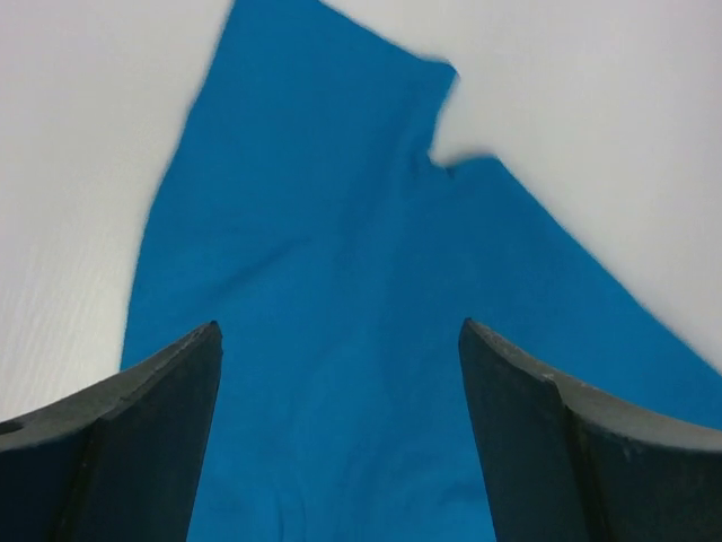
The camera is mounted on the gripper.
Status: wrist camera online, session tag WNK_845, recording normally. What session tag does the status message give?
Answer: WNK_845
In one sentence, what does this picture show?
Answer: It shows a blue piece of fabric on a pale surface, seen between two dark gripper fingers.
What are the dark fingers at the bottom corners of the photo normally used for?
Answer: Gripping and picking up objects
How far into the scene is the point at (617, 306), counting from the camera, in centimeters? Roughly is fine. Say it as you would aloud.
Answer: thirty-four centimetres
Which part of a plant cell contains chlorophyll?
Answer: The chloroplasts
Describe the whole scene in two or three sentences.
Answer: A piece of blue fabric lies on a plain, pale surface, with a few soft folds and a notch along its upper edge. Two dark gripper fingers reach in from the lower left and lower right corners. The view is slightly blurry.
